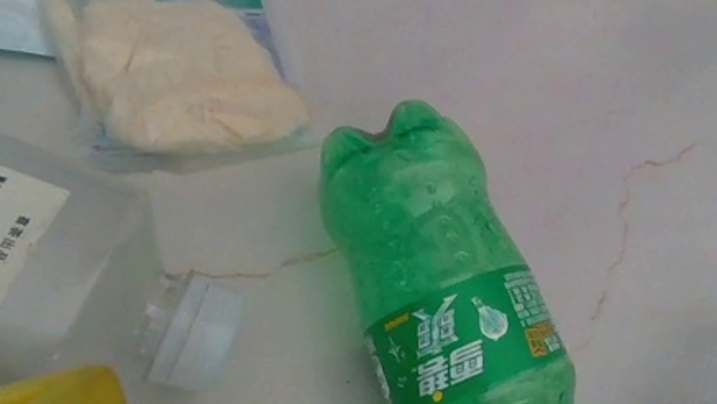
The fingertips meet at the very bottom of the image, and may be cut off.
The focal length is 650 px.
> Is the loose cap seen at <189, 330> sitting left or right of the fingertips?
left
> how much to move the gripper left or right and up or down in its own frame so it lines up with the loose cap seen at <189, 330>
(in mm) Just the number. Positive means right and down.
[-68, 44]
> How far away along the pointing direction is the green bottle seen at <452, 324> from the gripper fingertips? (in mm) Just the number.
81
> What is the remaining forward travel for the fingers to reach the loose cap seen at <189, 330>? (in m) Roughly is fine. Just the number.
0.06
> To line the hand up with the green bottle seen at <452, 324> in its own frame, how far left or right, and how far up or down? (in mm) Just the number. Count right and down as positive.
[3, 55]
